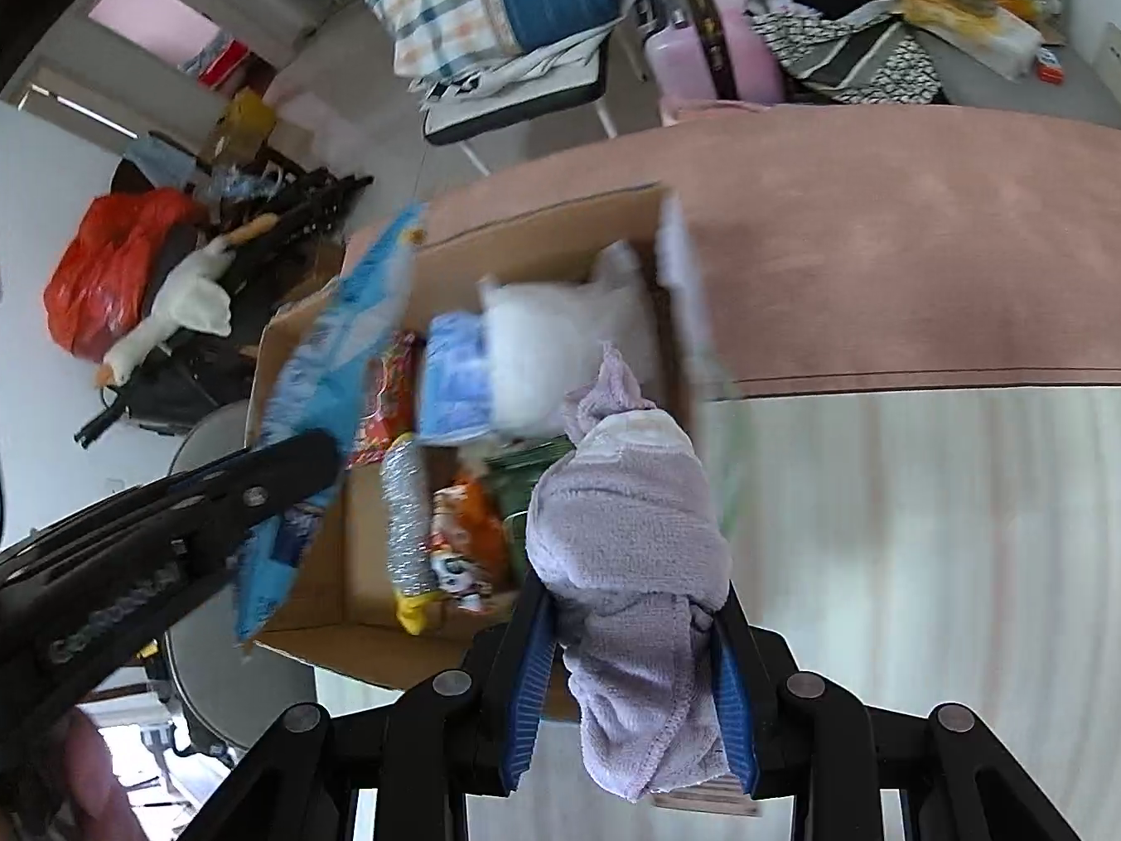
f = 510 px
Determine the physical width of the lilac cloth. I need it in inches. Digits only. 1.5
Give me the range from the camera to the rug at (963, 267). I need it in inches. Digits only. 10.6
